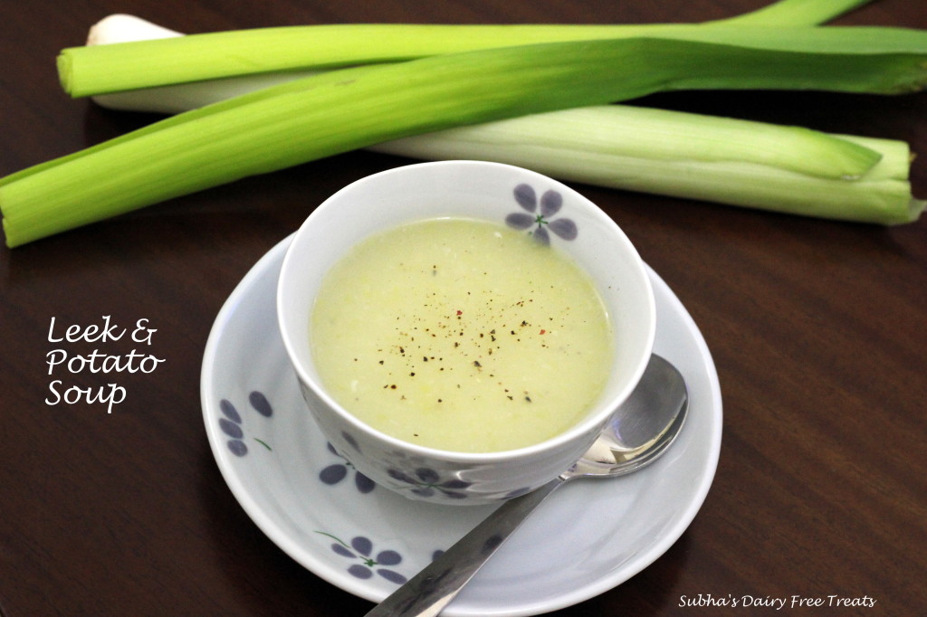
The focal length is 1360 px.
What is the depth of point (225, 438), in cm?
40.7
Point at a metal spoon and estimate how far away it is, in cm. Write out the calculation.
Position in the image: (600, 460)
Edge pixels: (366, 616), (683, 388)
Apparent size = √((683 − 366)² + (616 − 388)²) = 390 px
True size ≈ 12.3 cm
Depth = focal length × true size / apparent size = 1360 × 12.3 / 390 = 42.9 cm
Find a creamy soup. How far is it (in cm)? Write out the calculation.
Position in the image: (461, 336)
Edge pixels: (310, 318), (611, 355)
Apparent size = √((611 − 310)² + (355 − 318)²) = 303 px
True size ≈ 9.4 cm
Depth = focal length × true size / apparent size = 1360 × 9.4 / 303 = 42.2 cm
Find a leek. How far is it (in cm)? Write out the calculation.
Position in the image: (620, 149)
Edge pixels: (88, 39), (919, 201)
Apparent size = √((919 − 88)² + (201 − 39)²) = 847 px
True size ≈ 32.1 cm
Depth = focal length × true size / apparent size = 1360 × 32.1 / 847 = 51.5 cm
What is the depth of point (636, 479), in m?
0.425
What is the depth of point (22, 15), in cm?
55.3
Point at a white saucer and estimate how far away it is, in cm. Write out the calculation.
Position in the image: (413, 531)
Edge pixels: (208, 438), (691, 519)
Apparent size = √((691 − 208)² + (519 − 438)²) = 490 px
True size ≈ 15.0 cm
Depth = focal length × true size / apparent size = 1360 × 15.0 / 490 = 41.6 cm
